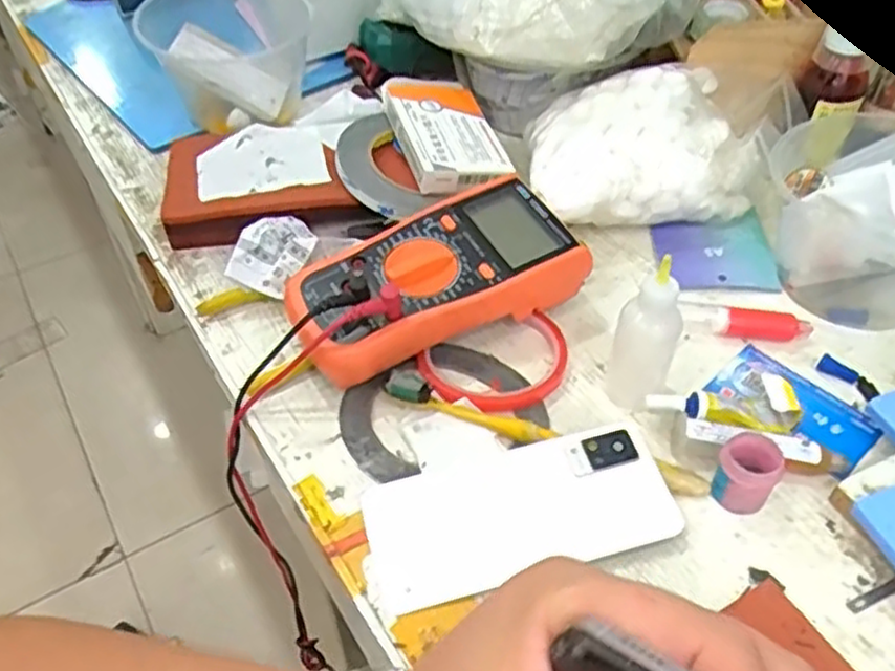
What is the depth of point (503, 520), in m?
0.40
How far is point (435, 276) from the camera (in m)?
0.46
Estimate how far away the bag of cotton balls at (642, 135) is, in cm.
56.1
